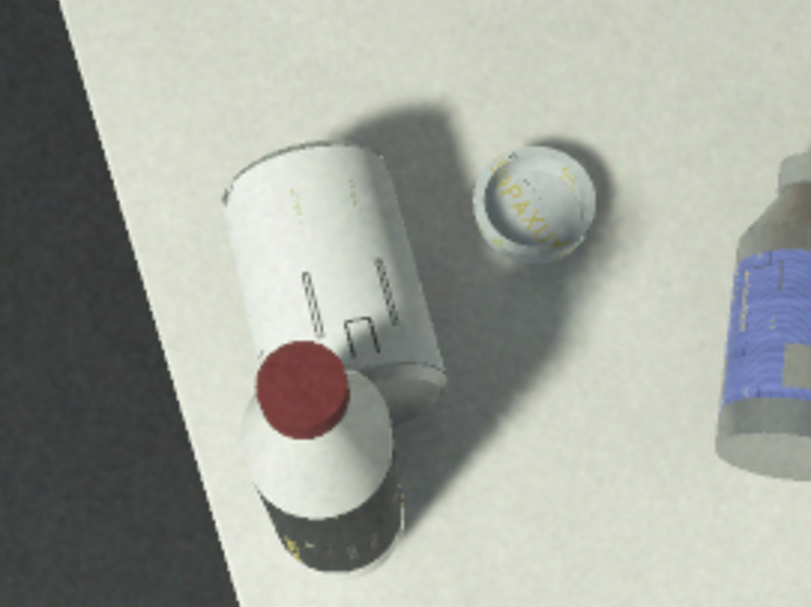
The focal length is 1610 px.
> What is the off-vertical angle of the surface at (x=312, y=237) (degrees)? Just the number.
86
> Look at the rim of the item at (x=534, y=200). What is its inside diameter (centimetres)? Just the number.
4.6
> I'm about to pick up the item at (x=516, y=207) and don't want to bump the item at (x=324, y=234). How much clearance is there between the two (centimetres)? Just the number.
3.6
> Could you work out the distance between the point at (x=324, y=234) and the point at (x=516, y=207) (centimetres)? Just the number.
11.5
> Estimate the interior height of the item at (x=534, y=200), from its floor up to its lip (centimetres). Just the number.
1.2
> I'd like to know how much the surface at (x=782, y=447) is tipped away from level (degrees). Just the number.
89
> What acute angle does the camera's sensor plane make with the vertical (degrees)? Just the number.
68
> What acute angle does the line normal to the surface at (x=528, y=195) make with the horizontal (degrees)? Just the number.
90
